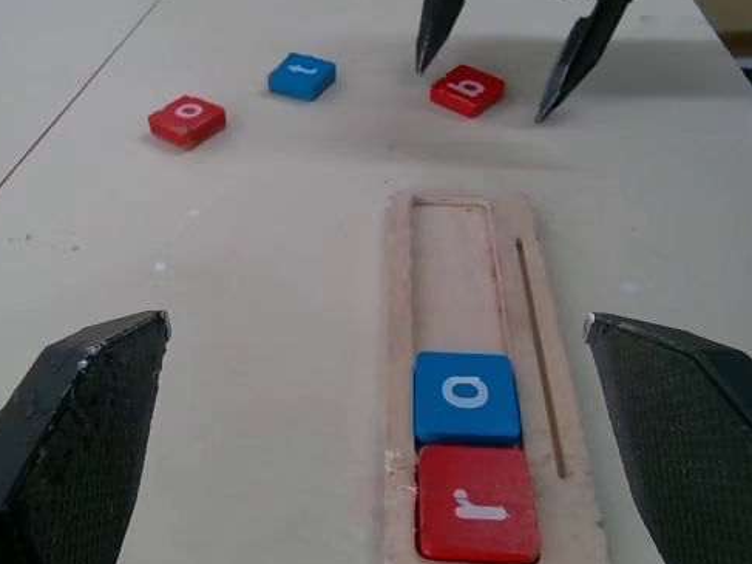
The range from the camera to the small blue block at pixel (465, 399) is 18.9 cm.
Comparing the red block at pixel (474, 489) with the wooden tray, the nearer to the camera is the red block.
